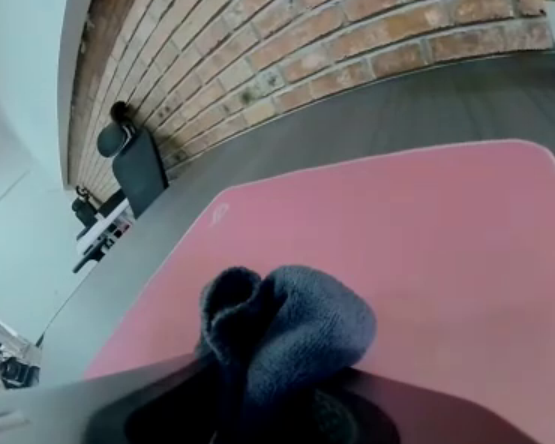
Q: Between pixel (308, 374) and pixel (423, 62), how much farther out is the latter, in centimeters? Answer in JSON.
A: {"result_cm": 28.1}
Q: Between pixel (189, 321) and pixel (98, 141), how much farther out is the latter, in centimeters? Answer in JSON.
A: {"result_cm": 70.4}
Q: Between the bunched dark blue cloth located at (287, 321) and pixel (41, 213), how much farther out is the latter, in centimeters? Answer in JSON.
A: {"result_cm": 241.2}
Q: Between pixel (389, 357) and pixel (56, 258), how much farther out is the latter, in centimeters? Answer in JSON.
A: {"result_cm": 258.4}
